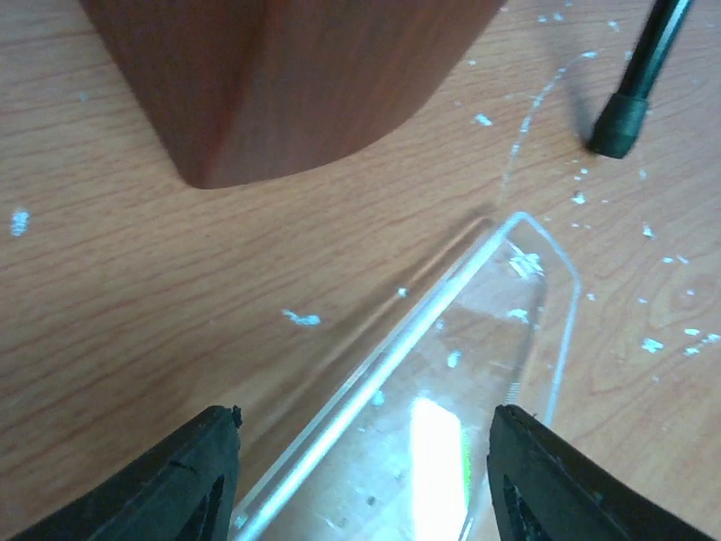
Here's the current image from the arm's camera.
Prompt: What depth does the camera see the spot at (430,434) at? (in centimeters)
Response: 13.2 centimeters

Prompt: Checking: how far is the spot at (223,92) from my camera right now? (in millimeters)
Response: 84 millimeters

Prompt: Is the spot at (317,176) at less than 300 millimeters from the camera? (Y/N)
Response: Y

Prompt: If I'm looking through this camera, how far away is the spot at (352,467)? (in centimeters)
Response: 12.0 centimeters

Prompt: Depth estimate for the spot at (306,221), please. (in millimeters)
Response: 128 millimeters

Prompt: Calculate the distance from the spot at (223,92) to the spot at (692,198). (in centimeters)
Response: 25.2 centimeters

